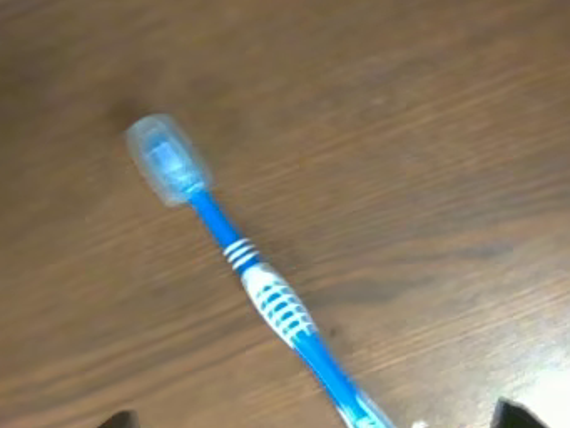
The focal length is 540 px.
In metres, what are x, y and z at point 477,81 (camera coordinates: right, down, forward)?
(0.083, -0.057, 0.234)

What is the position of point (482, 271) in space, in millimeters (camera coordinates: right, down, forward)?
(86, 25, 234)

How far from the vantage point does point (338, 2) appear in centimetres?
23.5

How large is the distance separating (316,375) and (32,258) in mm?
133

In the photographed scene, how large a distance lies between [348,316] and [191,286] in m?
0.07

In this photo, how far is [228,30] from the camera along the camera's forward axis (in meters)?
0.23

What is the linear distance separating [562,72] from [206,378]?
204mm

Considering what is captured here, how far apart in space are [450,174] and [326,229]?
0.192 ft

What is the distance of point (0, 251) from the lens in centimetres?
23.6

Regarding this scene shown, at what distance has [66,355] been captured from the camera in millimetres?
236

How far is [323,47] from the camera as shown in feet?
0.77

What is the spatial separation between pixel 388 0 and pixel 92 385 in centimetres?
21.0

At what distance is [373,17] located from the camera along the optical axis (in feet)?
0.77

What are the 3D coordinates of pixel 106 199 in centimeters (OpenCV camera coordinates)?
(-7.7, -0.6, 23.6)

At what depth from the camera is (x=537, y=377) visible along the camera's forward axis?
23.4 centimetres

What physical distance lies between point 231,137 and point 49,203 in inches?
3.29

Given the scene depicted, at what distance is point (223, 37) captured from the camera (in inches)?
9.25

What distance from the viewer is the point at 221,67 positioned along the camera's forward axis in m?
0.23
